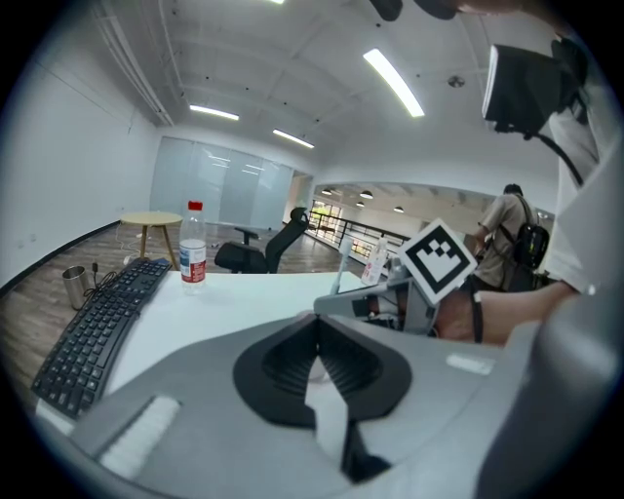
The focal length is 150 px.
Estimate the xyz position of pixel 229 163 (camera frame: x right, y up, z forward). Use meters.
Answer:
(-2.268, 2.273, 3.416)

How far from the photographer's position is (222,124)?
2915 millimetres

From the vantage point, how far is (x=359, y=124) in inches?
115.36

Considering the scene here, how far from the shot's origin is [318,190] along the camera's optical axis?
17.340 ft

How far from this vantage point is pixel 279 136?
12.570ft

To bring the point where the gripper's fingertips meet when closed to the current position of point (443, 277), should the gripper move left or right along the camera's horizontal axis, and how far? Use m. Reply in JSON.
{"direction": "right", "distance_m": 0.104}

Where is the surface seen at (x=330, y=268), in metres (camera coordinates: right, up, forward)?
(0.325, -0.415, 2.590)

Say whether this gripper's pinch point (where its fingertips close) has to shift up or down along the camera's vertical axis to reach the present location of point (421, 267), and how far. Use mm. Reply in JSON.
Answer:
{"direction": "up", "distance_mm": 34}

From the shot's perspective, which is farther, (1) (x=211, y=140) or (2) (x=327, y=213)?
(2) (x=327, y=213)

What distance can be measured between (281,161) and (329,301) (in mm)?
4889

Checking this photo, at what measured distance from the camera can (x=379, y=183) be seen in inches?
118.43

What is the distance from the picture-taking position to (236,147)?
3352 mm

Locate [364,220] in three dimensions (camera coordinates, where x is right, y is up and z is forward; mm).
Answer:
(1755, 833, 4720)

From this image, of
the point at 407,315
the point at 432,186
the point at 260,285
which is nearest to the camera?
the point at 407,315

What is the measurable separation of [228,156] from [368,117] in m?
3.671

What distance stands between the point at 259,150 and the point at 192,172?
1.961m

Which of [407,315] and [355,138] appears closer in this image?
[407,315]

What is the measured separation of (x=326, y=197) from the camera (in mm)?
5072

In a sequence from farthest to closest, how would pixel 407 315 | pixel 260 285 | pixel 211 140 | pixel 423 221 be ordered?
pixel 423 221 → pixel 211 140 → pixel 260 285 → pixel 407 315

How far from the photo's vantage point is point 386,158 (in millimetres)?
2793

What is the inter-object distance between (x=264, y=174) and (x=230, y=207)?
1392 mm

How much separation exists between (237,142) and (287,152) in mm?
1526

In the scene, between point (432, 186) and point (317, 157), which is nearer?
point (432, 186)

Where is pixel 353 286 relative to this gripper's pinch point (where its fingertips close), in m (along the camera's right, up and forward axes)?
(0.150, -0.101, 0.423)

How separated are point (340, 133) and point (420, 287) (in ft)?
15.753

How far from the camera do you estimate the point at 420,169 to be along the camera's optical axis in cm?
220.9

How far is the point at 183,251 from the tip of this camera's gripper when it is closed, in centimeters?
31.5
